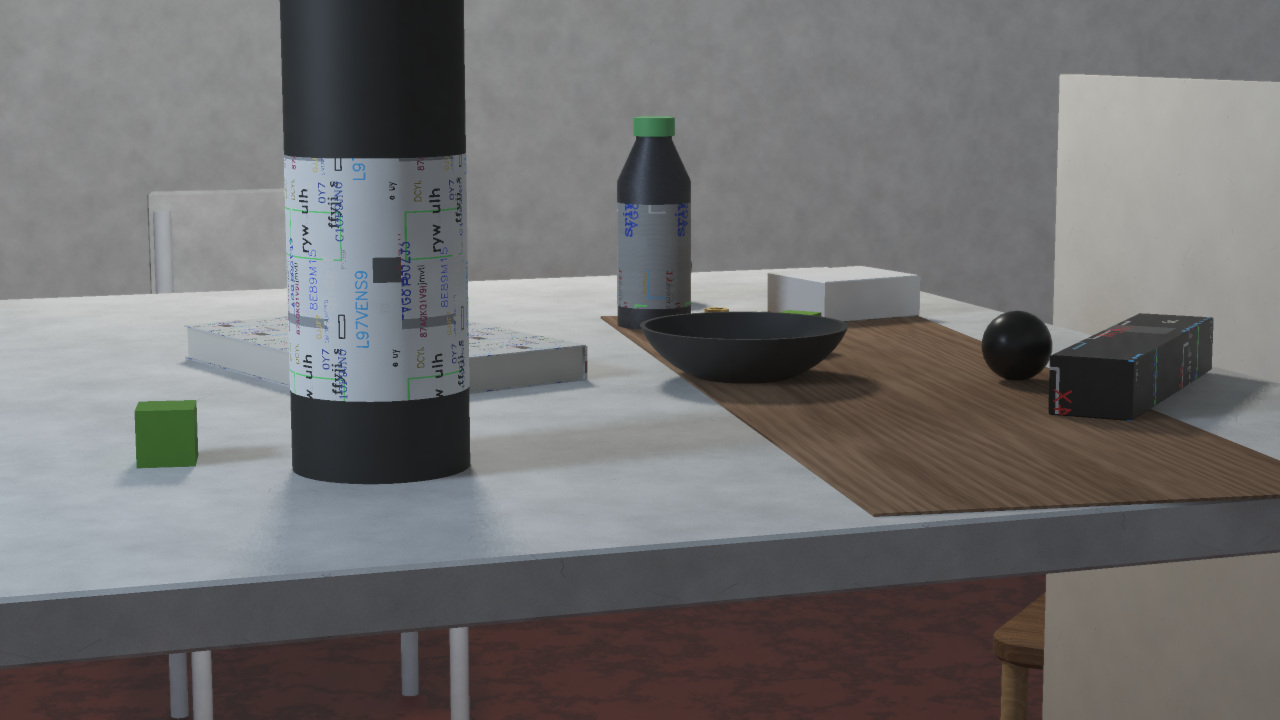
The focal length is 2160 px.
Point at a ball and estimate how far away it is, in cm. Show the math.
Location: (1017, 345)
Endpoints: (982, 346), (1052, 346)
Size in pixels = 1052 − 982 = 70 px
Real size ≈ 4.2 cm
Distance = focal length × real size / size in pixels = 2160 × 4.2 / 70 = 129.6 cm
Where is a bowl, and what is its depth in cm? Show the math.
Location: (744, 353)
Endpoints: (654, 348), (834, 348)
Size in pixels = 834 − 654 = 180 px
Real size ≈ 10.9 cm
Distance = focal length × real size / size in pixels = 2160 × 10.9 / 180 = 130.8 cm
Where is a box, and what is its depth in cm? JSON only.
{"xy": [1130, 366], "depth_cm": 118.0}
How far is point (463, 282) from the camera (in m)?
1.05
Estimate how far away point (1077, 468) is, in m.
1.06
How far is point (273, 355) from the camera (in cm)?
132.8
